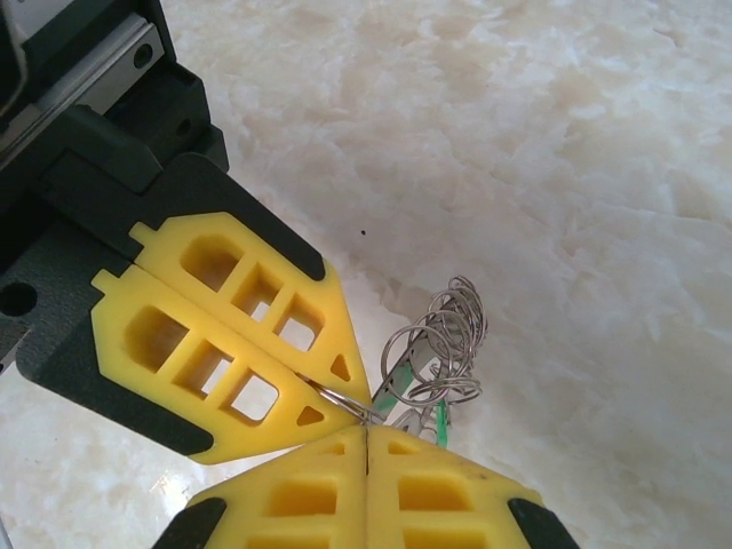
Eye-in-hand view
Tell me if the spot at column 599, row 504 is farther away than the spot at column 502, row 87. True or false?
False
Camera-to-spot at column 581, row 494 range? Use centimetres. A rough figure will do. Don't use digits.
Twenty-three centimetres
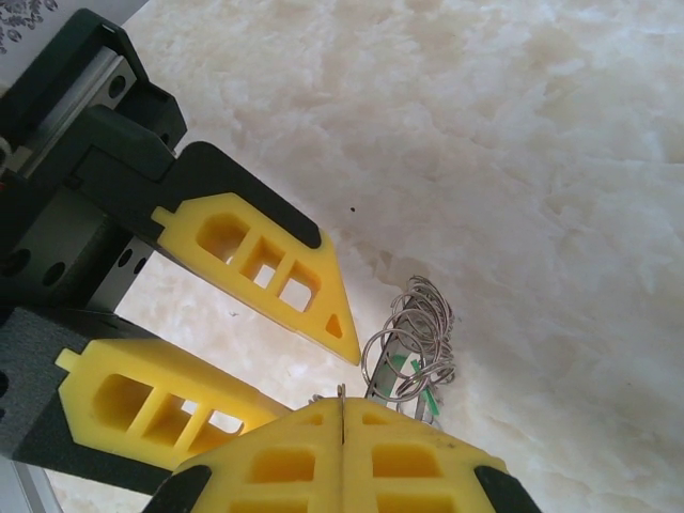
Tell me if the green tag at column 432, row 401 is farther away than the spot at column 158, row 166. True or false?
True
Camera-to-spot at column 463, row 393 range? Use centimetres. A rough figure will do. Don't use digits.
Twenty-five centimetres
